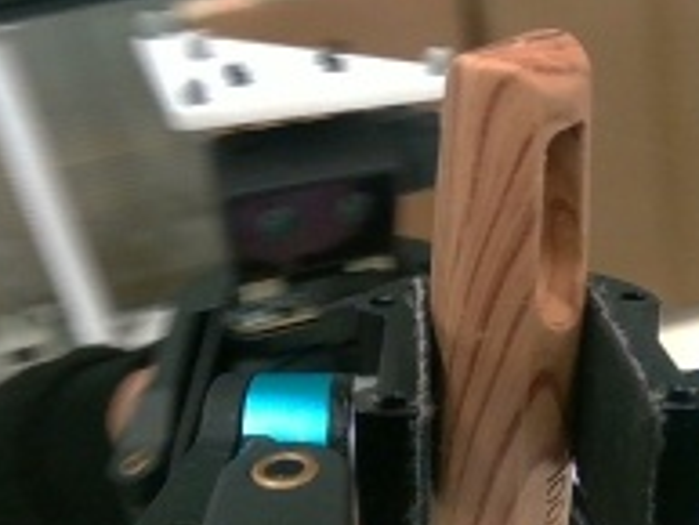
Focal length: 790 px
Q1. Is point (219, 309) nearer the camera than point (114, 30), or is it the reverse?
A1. Point (219, 309).

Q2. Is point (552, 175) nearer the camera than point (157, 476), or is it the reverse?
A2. Point (552, 175).

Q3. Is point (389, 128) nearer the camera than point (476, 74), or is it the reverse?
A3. Point (476, 74).

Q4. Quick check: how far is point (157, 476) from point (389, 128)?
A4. 3.9 in.

